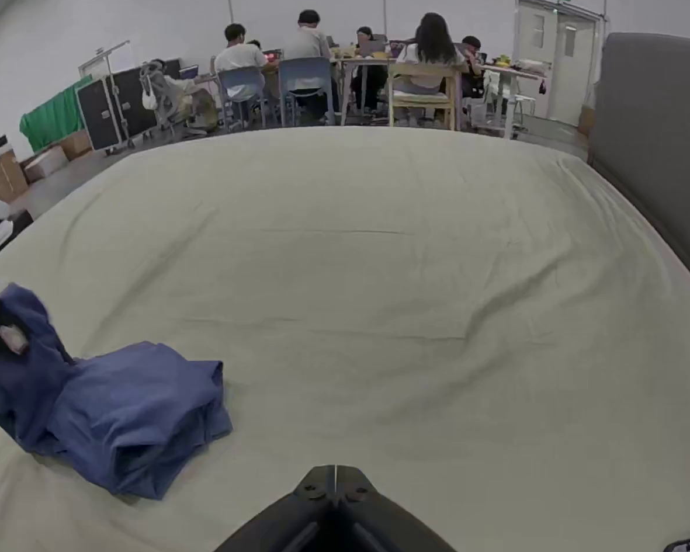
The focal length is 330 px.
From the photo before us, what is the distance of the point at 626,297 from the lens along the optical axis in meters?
0.399

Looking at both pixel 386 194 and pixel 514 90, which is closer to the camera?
pixel 386 194

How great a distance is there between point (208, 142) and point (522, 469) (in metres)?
1.442

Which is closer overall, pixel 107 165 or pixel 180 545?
pixel 180 545

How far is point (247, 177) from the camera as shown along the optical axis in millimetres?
801

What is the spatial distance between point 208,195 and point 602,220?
2.923ft

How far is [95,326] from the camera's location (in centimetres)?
39.8

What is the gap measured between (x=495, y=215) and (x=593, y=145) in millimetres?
794

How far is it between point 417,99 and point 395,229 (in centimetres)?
253.6

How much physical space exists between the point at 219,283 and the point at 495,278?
38.8cm

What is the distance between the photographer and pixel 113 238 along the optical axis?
0.628 metres

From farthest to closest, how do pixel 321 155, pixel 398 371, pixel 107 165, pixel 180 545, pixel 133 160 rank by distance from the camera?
1. pixel 107 165
2. pixel 133 160
3. pixel 321 155
4. pixel 398 371
5. pixel 180 545

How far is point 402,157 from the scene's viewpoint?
870mm

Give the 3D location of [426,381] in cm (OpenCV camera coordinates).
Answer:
(8.1, 10.1, 30.9)

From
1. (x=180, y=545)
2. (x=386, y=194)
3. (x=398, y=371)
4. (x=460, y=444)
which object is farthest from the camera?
(x=386, y=194)

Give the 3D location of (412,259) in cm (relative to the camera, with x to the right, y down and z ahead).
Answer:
(9.8, -2.5, 47.7)

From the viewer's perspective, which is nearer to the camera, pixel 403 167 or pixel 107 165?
pixel 403 167

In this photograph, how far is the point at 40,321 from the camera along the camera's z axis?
24.1cm

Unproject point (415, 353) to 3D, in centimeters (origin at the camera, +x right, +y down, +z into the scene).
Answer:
(7.4, 8.0, 33.8)

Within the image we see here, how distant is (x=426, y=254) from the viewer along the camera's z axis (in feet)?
1.596

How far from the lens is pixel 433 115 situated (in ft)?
10.358

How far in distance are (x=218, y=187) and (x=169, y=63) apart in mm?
6380

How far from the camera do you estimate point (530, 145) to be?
1055 mm
